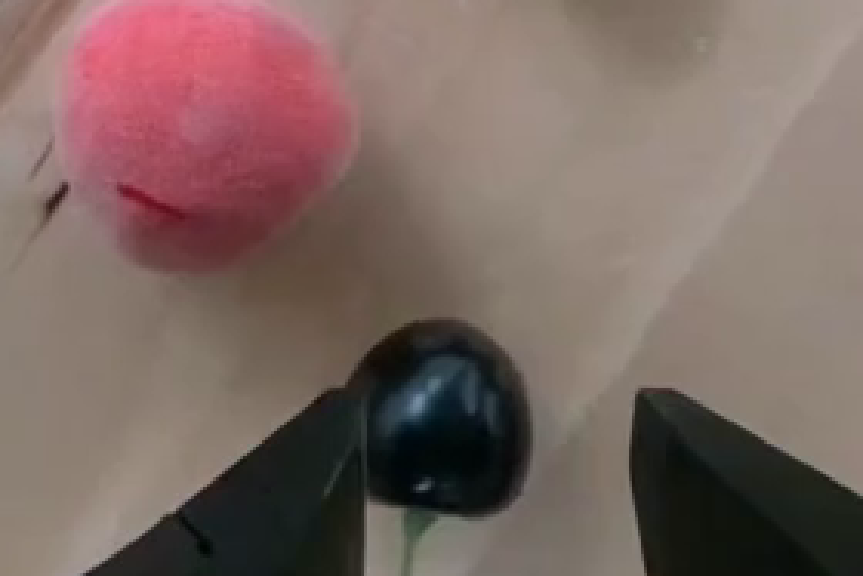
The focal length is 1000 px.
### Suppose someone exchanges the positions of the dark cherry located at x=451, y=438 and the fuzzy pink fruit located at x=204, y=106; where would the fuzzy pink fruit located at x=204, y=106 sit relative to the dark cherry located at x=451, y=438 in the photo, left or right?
Right

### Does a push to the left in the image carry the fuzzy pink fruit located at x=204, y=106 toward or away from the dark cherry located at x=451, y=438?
Away from

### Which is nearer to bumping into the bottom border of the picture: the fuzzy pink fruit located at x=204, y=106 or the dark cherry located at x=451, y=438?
The dark cherry

